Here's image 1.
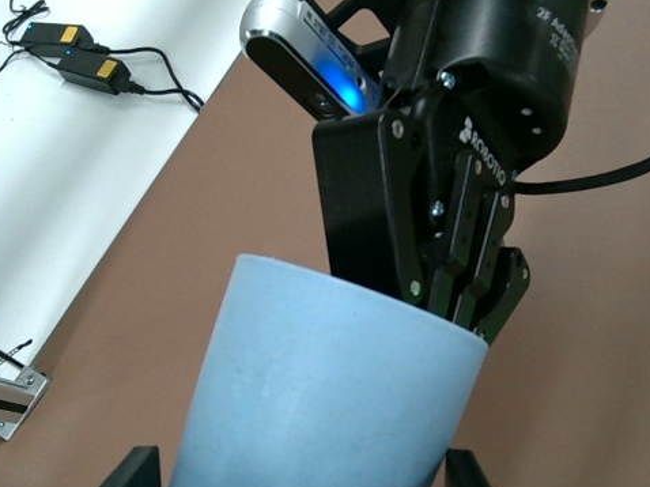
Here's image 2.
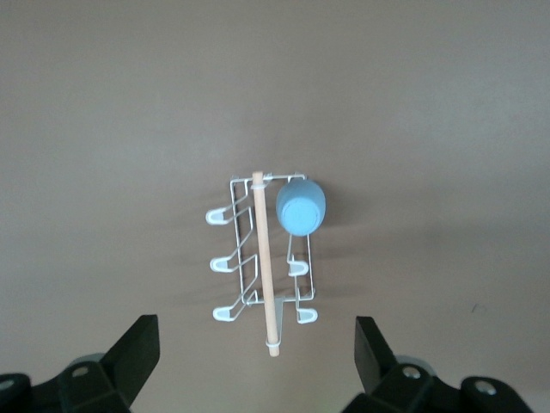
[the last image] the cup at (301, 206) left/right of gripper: right
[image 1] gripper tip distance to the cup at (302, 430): 2 inches
